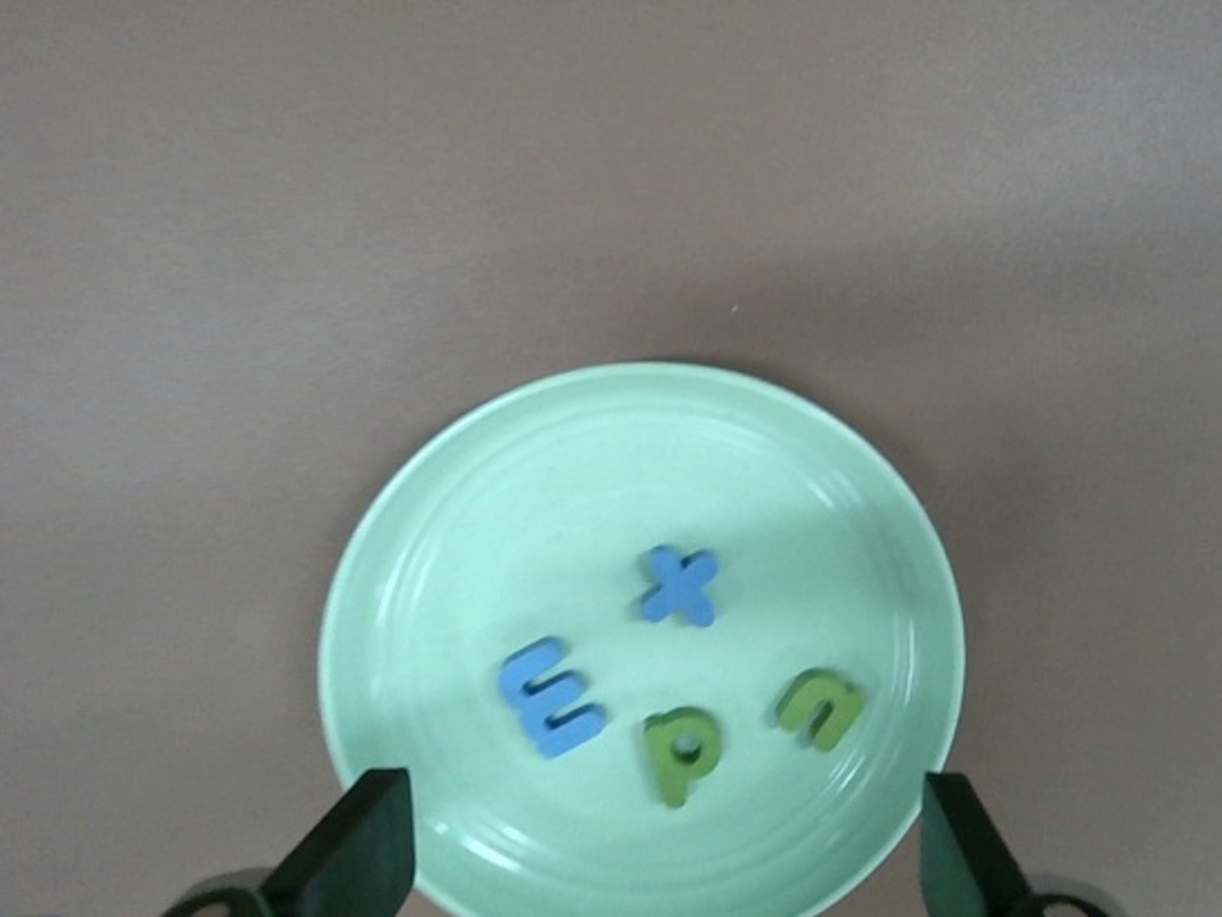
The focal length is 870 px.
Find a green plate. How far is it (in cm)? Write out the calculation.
Location: (449, 529)
Opposite edges: (466, 416), (824, 909)
Span in pixels = sqrt((824 - 466)**2 + (909 - 416)**2) = 609 px
Actual span ~ 19.8 cm
Depth = focal length * actual span / span in pixels = 870 * 19.8 / 609 = 28.3 cm
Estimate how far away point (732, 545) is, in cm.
28.7
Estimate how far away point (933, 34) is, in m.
0.268
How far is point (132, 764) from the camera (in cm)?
28.6
